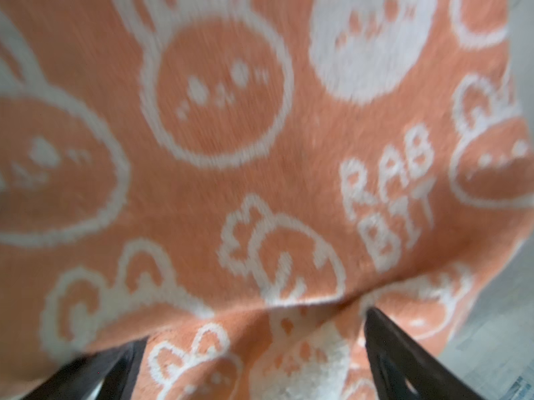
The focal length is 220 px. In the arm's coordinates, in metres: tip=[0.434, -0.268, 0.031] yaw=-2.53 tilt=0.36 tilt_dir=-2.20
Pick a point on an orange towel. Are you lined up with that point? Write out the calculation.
Orange towel: at (224, 172)
Spot straight below the gripper: (249, 310)
Gap right in the picture ≈ -0.007 m
Gap up in the picture ≈ 0.058 m
Picture right, in the arm's axes = (cos(yaw), sin(yaw)) = (cos(-2.53), sin(-2.53)) = (-0.819, -0.574)
Picture up, in the arm's axes = (-sin(yaw), cos(yaw)) = (0.574, -0.819)
Move = gap right × picture right + gap up × picture up = -0.007 × (-0.819, -0.574) + 0.058 × (0.574, -0.819) = (0.039, -0.043) m
Target = tip + move = (0.434, -0.268) + (0.039, -0.043) = (0.473, -0.311) m
Distance to move = √(0.039² + (-0.043)²) = 0.058 m
Lined up (within 0.02 m)? 0.058 ≥ 0.02, so no
